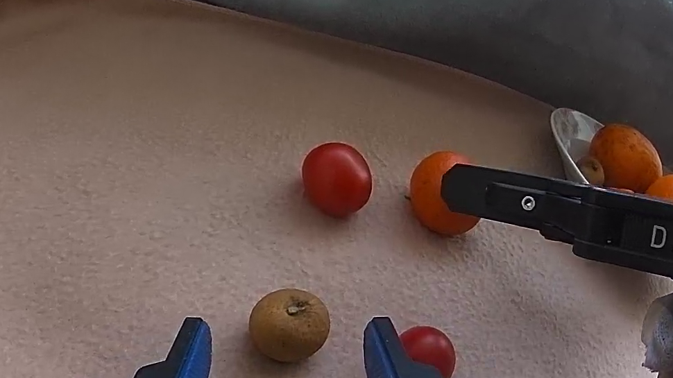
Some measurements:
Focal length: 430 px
How about the small brown fruit at pixel (290, 322), does it exceed 1.2 cm across?
Options: Yes | No
Yes
Report the depth value at the small brown fruit at pixel (290, 322).
Options: 21.7 cm | 36.2 cm | 13.0 cm | 60.4 cm
13.0 cm
